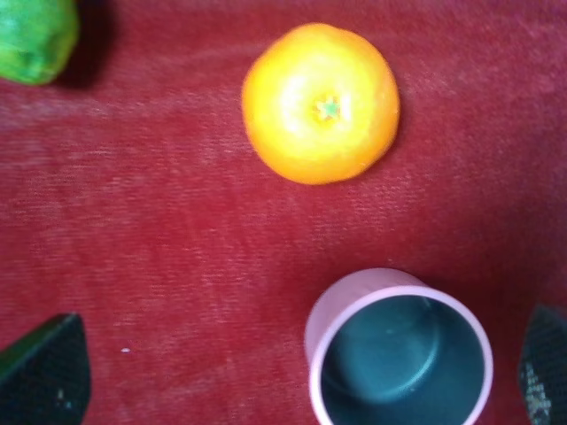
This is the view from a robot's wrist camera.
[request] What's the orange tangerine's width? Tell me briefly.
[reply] roughly 2.8 inches
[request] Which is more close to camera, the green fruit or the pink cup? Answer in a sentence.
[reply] That would be the green fruit.
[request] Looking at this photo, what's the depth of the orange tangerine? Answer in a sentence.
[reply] It's about 9.3 inches away.
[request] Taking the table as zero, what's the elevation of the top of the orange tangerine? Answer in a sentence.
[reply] Its top is 2.2 inches up.
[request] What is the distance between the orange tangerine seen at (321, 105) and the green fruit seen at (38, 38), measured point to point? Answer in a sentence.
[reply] I'd say 4.9 inches.
